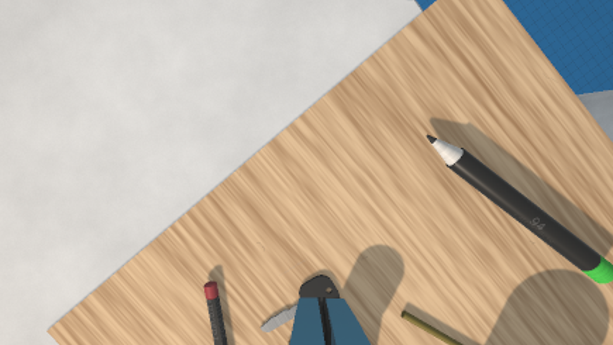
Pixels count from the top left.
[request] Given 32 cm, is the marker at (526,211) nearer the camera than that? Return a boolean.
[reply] True
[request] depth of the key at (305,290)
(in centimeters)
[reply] The camera is 23.6 cm from the key at (305,290).
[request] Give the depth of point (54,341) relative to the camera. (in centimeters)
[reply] Its depth is about 23.6 cm.
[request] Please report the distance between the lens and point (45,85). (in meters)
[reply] Maybe 0.219 m.
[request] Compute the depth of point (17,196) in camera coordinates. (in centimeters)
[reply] It's about 22.5 cm away.
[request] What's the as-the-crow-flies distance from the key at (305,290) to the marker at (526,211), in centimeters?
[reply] About 14.7 cm.
